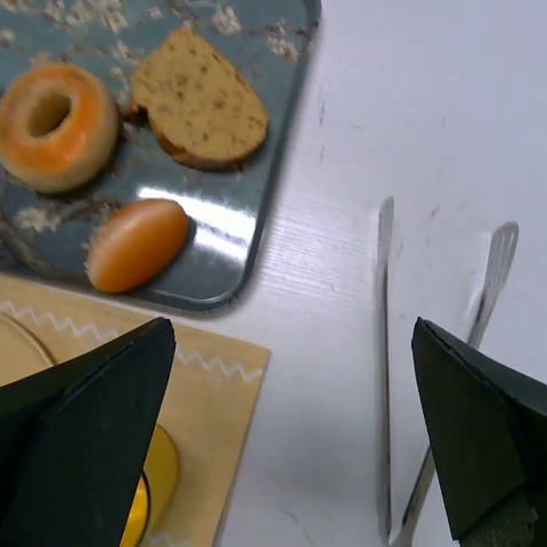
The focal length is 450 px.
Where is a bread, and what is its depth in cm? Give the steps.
Pixel: (209, 119)
Edge pixels: (147, 58), (249, 155)
Apparent size = sqrt((249 - 147)^2 + (155 - 58)^2) = 141 px
Actual size ≈ 11.1 cm
Depth = focal length * actual size / apparent size = 450 * 11.1 / 141 = 35.4 cm
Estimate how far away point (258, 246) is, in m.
0.362
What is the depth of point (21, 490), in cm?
7.1
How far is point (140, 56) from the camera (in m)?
0.369
